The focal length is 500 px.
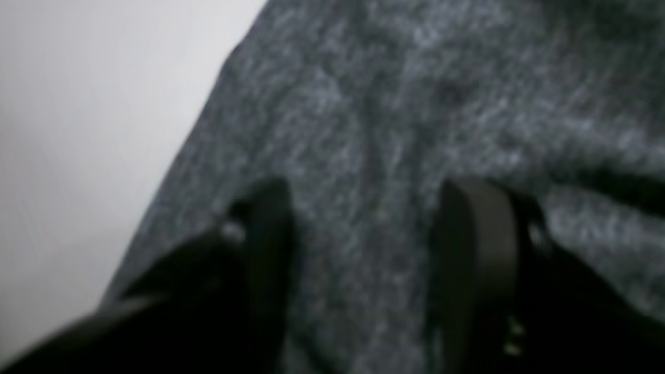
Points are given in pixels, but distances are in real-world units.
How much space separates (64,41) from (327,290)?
106mm

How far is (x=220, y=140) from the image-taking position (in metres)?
0.130

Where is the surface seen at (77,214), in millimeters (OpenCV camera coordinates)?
(-64, 8, 131)

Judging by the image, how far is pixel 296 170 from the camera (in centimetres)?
12.3

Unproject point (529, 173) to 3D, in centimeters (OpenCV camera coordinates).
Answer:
(4.5, -0.3, 10.9)

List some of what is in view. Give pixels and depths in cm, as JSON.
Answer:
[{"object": "t-shirt", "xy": [600, 89], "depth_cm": 11.3}]

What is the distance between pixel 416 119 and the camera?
120 mm

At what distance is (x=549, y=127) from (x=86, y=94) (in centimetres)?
12.1

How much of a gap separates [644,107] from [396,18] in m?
0.063

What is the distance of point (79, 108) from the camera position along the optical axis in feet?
0.467

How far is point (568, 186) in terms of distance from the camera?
108 mm

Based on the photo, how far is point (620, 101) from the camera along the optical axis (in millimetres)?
111

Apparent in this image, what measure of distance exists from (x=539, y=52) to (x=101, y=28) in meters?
0.119

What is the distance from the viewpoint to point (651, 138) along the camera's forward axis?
10.6cm

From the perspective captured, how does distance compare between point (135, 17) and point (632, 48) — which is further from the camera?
point (135, 17)

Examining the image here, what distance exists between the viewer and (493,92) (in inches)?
4.68
